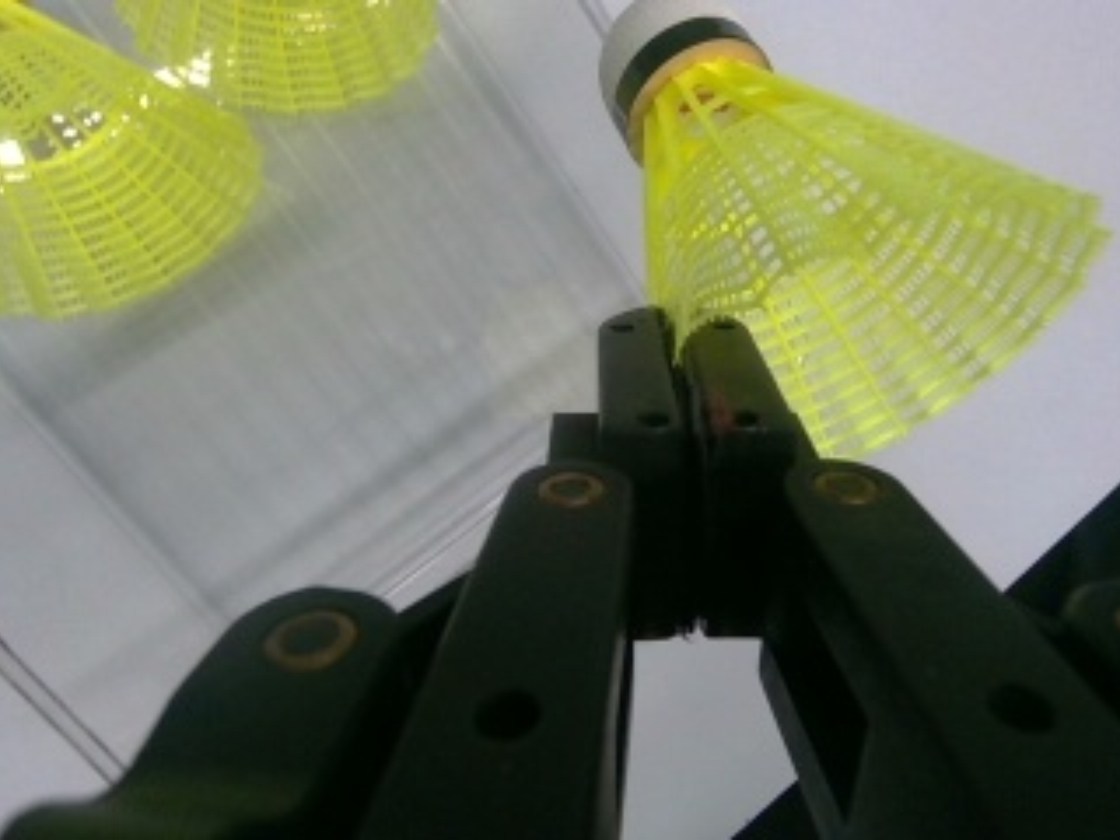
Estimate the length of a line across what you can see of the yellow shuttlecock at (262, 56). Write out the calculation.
True span ≈ 6.5 cm
Opposite edges: (152, 56), (421, 56)
Span in pixels = 421 - 152 = 269 px
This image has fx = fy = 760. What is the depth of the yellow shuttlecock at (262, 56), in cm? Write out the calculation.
Distance = focal length · true span / span in pixels = 760 · 6.5 / 269 = 18.4 cm
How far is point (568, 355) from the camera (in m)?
0.23
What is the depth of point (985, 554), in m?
0.28
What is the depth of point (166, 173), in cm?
18.5
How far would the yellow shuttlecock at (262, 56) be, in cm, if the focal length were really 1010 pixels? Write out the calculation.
Distance = focal length · true span / span in pixels = 1010 · 6.5 / 269 = 24.4 cm
